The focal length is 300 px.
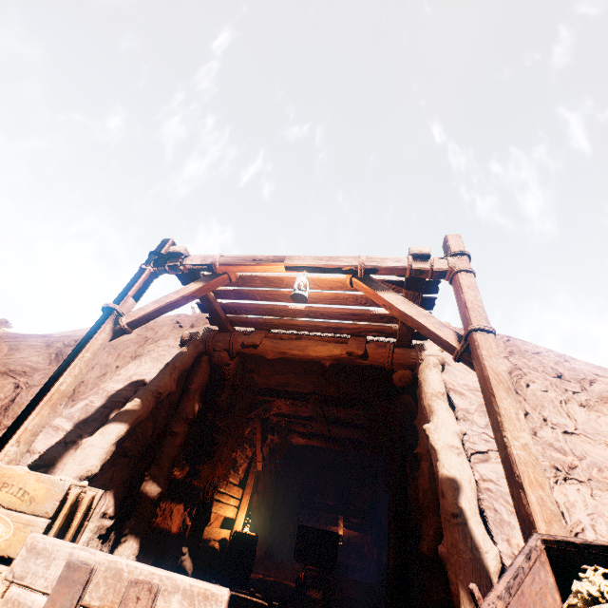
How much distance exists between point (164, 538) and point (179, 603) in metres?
6.84

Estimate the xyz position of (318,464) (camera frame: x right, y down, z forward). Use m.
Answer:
(0.74, 8.03, 15.24)

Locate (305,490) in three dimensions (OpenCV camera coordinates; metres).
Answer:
(0.08, 10.51, 17.11)

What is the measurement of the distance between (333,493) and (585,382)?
569 inches

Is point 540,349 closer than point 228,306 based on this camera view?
No

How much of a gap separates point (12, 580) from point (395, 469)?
21.0 feet

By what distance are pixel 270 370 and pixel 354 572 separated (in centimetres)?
2152

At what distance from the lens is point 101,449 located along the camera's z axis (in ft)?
14.0

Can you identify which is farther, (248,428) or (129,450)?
(248,428)

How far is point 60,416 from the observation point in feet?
15.4

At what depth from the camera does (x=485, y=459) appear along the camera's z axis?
12.5 feet

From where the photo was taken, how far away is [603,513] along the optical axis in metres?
3.24

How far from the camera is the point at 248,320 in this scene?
6.44 metres

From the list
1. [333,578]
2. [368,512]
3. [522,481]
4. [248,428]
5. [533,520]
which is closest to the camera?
[533,520]

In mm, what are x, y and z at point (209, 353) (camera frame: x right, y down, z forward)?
(-2073, 1094, 6668)

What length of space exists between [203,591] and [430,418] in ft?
12.6

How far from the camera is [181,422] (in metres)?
5.93

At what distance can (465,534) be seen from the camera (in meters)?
3.01

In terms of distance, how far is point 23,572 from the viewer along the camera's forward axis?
1550 mm

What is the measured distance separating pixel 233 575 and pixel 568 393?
803cm

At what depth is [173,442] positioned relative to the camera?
568cm

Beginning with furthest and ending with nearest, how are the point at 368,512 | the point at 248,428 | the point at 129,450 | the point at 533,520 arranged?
the point at 368,512 → the point at 248,428 → the point at 129,450 → the point at 533,520

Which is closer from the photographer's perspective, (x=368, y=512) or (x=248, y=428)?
(x=248, y=428)
